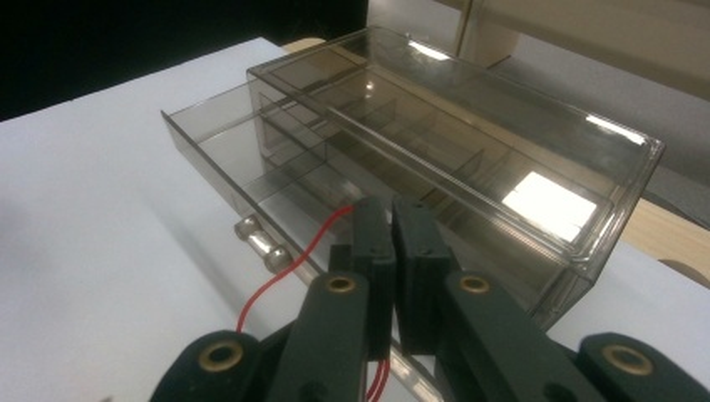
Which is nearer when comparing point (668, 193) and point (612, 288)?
point (612, 288)

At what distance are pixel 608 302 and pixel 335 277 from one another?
0.270 m

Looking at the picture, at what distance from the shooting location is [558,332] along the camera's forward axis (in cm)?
24.1

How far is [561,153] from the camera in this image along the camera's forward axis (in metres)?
0.223

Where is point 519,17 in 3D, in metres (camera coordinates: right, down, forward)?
(0.621, -0.687, 1.355)

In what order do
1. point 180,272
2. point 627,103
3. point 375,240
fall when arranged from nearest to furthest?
point 375,240
point 180,272
point 627,103

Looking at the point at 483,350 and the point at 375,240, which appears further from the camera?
the point at 375,240

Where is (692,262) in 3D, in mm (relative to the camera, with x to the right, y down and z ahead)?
(293, 53, 314)

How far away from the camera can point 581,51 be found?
1305mm

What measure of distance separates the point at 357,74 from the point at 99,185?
24.3 cm

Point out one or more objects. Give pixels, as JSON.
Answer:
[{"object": "red wire", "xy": [280, 272]}]

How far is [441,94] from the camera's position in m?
0.271

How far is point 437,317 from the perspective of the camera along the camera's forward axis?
7.6cm

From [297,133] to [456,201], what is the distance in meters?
0.117

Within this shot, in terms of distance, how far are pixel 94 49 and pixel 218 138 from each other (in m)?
0.632

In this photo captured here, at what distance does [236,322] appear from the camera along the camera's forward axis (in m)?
0.237

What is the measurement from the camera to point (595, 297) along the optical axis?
0.856 ft

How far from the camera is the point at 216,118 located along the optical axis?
0.245m
